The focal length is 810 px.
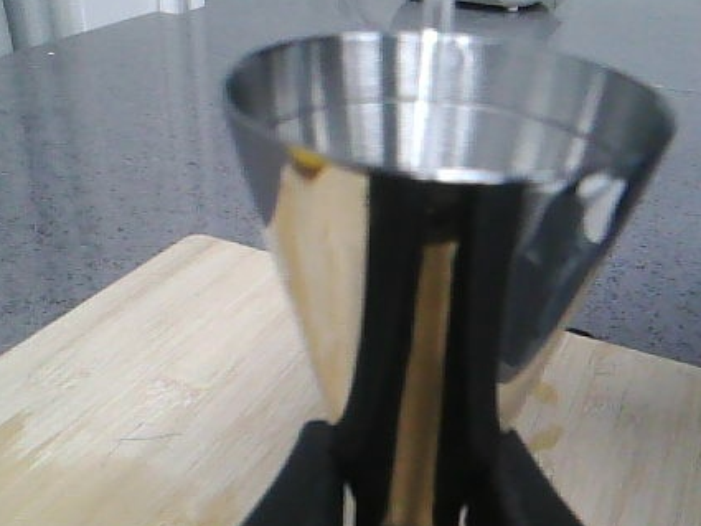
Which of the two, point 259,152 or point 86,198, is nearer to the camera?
point 259,152

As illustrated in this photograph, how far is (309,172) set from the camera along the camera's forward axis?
73mm

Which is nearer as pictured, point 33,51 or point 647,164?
point 647,164

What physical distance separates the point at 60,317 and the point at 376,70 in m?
0.284

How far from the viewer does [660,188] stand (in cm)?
51.2

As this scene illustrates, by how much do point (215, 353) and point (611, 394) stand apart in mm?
148

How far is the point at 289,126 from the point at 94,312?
25.0 centimetres

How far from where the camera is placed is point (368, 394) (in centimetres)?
8.5

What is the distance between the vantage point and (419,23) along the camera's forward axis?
88.9cm

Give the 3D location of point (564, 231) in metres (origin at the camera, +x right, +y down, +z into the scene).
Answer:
(0.020, -0.003, 0.074)

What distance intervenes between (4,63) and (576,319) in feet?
1.757

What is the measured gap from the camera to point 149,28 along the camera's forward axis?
2.660 ft

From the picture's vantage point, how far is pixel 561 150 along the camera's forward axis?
111 mm

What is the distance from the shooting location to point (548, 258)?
0.075 metres

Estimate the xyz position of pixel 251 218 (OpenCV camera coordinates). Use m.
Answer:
(-0.054, -0.025, 0.453)

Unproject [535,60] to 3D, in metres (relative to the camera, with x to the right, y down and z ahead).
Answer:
(0.026, -0.029, 0.114)

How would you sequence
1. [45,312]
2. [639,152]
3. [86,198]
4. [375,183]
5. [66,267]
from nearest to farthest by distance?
[375,183]
[639,152]
[45,312]
[66,267]
[86,198]

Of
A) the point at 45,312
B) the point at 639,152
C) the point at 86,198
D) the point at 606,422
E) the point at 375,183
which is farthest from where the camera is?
the point at 86,198

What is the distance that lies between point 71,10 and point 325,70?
2.454 ft

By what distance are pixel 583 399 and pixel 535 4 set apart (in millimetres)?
830

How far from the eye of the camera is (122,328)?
324 millimetres

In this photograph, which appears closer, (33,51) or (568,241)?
(568,241)

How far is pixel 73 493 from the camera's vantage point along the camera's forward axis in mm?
249
